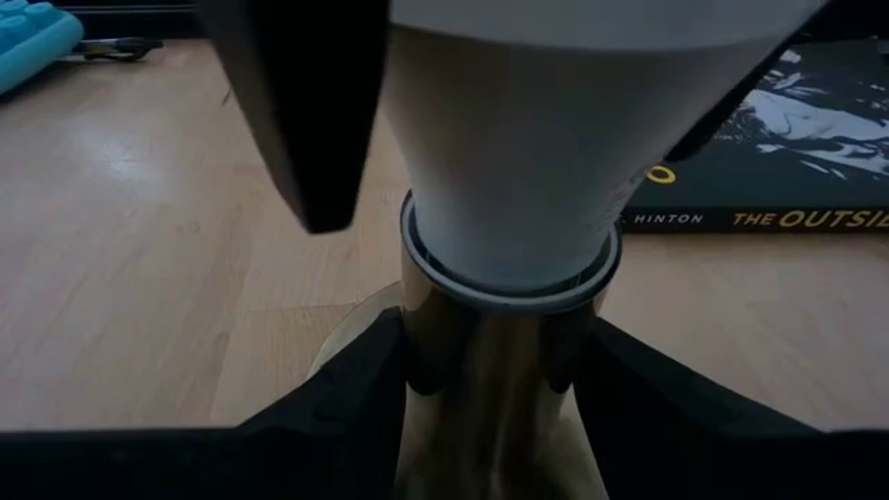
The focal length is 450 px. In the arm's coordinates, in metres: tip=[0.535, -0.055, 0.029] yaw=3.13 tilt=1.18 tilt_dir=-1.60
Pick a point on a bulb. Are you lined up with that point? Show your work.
Bulb: pixel (507, 153)
Where the gripper would land, going straight down: (480, 399)
Offset right in the image: about -0.005 m (measured in the arm's xy plane; from this camera angle, the point appears right of the landing spot)
Offset up in the image: about -0.023 m (measured in the arm's xy plane; from this camera angle, the point appears above the landing spot)
Image right, in the arm's axes = (cos(yaw), sin(yaw)) = (cos(3.13), sin(3.13)) = (-1.000, 0.012)
Image up, in the arm's axes = (-sin(yaw), cos(yaw)) = (-0.012, -1.000)
Move = offset right * image right + offset up * image up = -0.005 * (-1.000, 0.012) + (-0.023) * (-0.012, -1.000) = (0.005, 0.023) m
New position = tip + move = (0.535, -0.055) + (0.005, 0.023) = (0.540, -0.032) m
Distance to move = sqrt(0.005^2 + 0.023^2) = 0.024 m
Lined up (within 0.02 m)? 0.024 >= 0.02, so no
